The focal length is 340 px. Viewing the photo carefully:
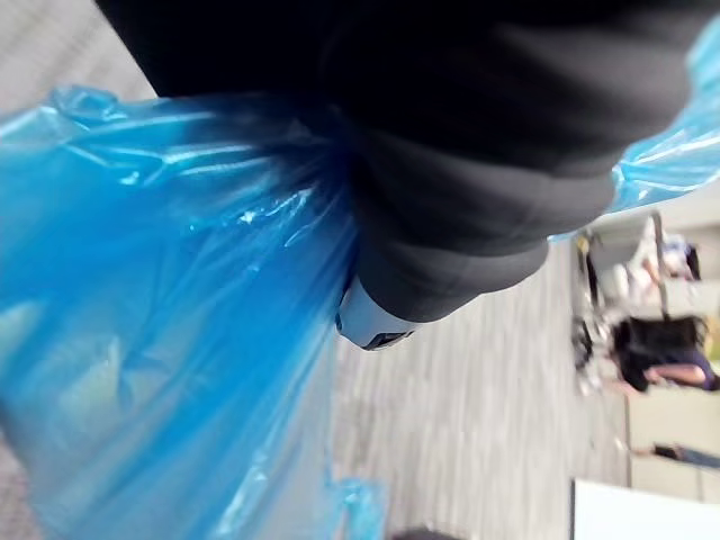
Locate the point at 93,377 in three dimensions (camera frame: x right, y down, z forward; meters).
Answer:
(-0.087, 0.030, 0.109)

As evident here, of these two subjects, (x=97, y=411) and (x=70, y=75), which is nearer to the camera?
(x=97, y=411)

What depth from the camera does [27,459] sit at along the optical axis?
10.3 cm

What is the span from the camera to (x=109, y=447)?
0.372ft

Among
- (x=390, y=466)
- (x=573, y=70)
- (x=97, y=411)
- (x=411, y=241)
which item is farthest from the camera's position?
(x=390, y=466)

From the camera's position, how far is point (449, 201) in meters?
0.066

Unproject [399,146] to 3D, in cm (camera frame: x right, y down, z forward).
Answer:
(0.6, -2.5, 6.2)

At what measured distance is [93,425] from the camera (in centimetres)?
11.1

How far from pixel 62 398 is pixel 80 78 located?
66.8 cm

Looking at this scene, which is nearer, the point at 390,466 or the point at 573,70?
the point at 573,70

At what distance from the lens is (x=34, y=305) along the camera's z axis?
0.319 feet

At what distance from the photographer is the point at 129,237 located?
100mm

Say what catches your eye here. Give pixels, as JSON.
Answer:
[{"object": "person", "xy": [659, 356]}, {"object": "bag", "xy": [145, 339]}]

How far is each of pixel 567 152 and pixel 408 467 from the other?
110.7 centimetres

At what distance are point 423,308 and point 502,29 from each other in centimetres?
5.4

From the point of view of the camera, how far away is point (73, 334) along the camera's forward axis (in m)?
0.104

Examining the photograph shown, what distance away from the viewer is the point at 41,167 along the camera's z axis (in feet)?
0.291
